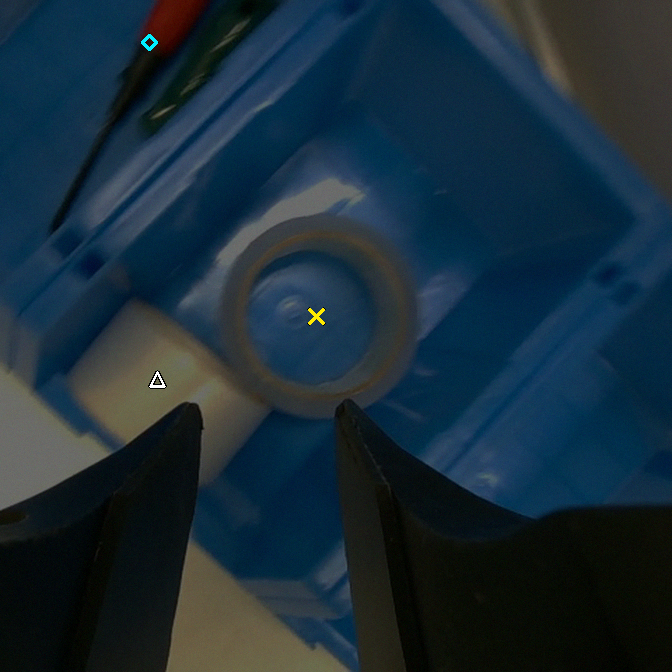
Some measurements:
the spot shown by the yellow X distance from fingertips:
16.7 centimeters
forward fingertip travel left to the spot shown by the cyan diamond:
23.1 centimeters
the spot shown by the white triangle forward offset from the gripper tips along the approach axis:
5.2 centimeters
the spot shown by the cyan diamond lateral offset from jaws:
Left by 6.7 centimeters
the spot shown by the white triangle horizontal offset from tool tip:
Left by 4.7 centimeters
